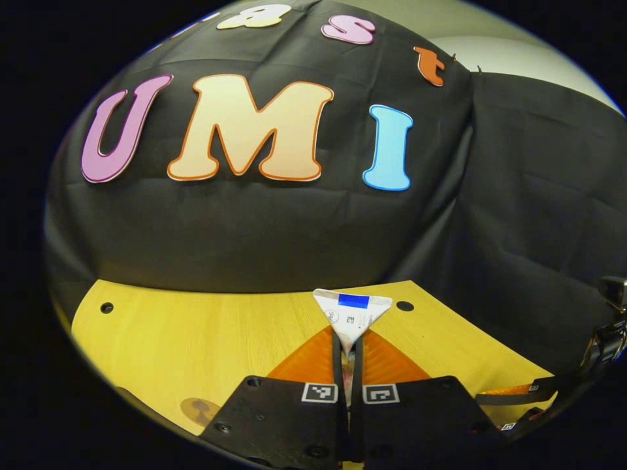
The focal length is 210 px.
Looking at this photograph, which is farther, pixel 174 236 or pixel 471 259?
pixel 471 259

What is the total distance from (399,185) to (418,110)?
31.9cm

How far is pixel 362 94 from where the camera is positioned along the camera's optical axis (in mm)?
450

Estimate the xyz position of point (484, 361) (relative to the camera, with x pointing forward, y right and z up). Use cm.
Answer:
(28.9, 40.0, -36.3)

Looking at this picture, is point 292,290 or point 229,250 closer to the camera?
point 229,250

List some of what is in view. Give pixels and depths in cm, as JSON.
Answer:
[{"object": "tabletop", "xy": [194, 339], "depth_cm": 31.6}, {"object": "toothpaste", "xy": [353, 316], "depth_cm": 12.6}]

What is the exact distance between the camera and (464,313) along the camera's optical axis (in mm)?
594

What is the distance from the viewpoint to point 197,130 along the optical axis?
1.190ft

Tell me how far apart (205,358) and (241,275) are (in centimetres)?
27.7

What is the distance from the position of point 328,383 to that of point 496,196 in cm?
78.7

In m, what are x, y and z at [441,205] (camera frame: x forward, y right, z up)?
(0.629, 0.444, 0.124)

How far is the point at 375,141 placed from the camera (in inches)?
20.24

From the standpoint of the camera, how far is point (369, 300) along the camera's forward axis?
13.5cm

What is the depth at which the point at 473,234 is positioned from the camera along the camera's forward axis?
0.578 m

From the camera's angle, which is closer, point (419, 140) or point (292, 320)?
point (292, 320)

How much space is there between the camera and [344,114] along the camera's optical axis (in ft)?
1.513

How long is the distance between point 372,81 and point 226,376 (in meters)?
0.860

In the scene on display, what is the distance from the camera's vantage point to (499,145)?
0.461 m
